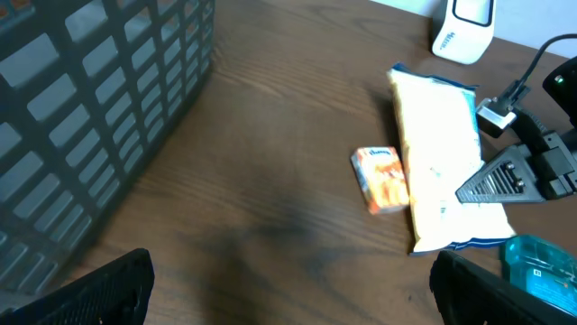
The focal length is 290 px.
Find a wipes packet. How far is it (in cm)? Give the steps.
Position in the image: (453, 225)
Edges: (439, 78), (464, 247)
Apparent size = √((464 − 439)² + (247 − 78)²) = 171 px
Physical size ≈ 20.4 cm
Distance from the camera = focal length × physical size / apparent size = 290 × 20.4 / 171 = 34.6 cm
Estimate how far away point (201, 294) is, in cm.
25.8
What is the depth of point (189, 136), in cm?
34.0
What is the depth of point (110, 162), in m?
0.225
